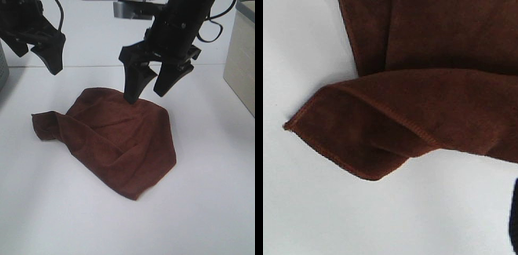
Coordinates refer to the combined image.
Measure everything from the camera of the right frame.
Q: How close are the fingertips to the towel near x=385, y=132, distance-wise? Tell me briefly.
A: From the fingertips, the distance to the towel near x=385, y=132 comes to 16.6 cm.
